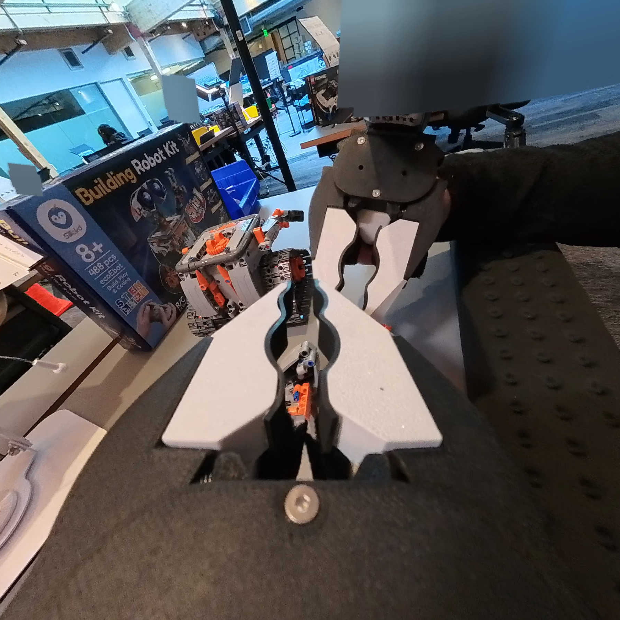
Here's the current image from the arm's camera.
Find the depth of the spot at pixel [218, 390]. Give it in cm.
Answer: 7.5 cm
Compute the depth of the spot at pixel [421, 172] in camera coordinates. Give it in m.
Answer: 0.191 m
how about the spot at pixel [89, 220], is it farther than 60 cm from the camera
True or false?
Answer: False
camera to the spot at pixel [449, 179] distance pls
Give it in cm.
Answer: 26.4 cm
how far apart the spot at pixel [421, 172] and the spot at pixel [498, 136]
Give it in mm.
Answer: 2929 mm
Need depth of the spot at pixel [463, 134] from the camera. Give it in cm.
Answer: 238.9 cm
